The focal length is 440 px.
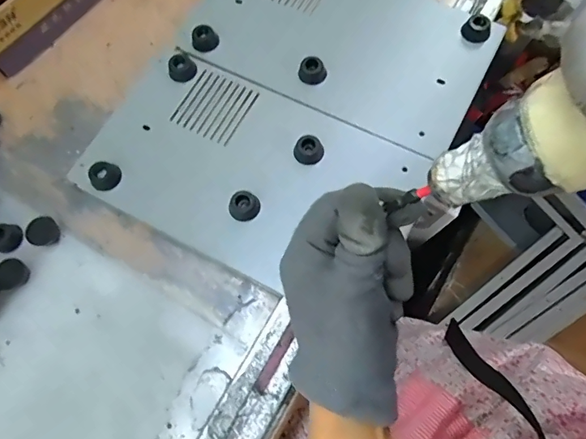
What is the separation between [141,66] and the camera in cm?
42.2

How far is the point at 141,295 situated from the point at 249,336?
93 millimetres

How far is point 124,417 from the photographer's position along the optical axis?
1.056ft

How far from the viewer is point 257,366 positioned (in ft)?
1.091

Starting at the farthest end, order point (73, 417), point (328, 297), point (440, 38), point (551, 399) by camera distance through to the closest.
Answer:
point (440, 38)
point (551, 399)
point (73, 417)
point (328, 297)

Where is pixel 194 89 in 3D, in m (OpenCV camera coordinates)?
(-0.088, -0.116, 0.394)

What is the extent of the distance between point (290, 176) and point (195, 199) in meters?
0.080

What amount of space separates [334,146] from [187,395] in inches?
8.97

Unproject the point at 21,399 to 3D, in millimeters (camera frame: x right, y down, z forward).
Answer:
(-202, 134, 330)

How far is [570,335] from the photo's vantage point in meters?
0.785

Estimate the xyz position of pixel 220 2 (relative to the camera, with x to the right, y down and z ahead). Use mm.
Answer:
(-70, -209, 427)

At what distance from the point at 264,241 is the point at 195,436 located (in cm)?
15.1

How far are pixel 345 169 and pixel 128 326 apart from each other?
21.5 centimetres

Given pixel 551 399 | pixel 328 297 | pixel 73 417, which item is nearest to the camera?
pixel 328 297

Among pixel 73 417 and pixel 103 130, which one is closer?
pixel 73 417

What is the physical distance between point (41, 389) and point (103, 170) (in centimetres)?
17.3

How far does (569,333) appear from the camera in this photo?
0.786 metres

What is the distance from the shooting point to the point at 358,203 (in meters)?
0.219

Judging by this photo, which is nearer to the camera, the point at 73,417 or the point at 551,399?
the point at 73,417

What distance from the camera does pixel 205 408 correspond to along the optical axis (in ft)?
1.069

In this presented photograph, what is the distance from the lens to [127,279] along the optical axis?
0.358 meters

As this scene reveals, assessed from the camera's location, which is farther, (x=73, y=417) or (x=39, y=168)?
(x=39, y=168)

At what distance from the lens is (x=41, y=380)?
1.090 ft
